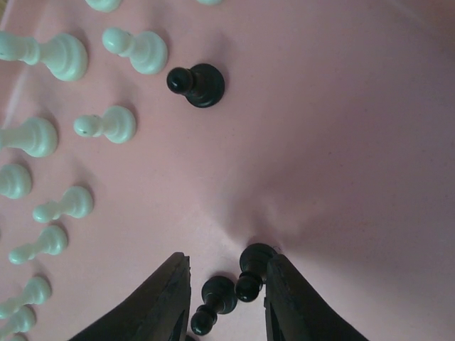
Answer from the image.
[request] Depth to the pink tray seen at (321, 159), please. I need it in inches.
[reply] 4
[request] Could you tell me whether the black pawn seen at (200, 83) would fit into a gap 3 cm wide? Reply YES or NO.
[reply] YES
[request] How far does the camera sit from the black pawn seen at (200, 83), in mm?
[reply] 91
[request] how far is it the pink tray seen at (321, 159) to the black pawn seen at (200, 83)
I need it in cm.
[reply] 5
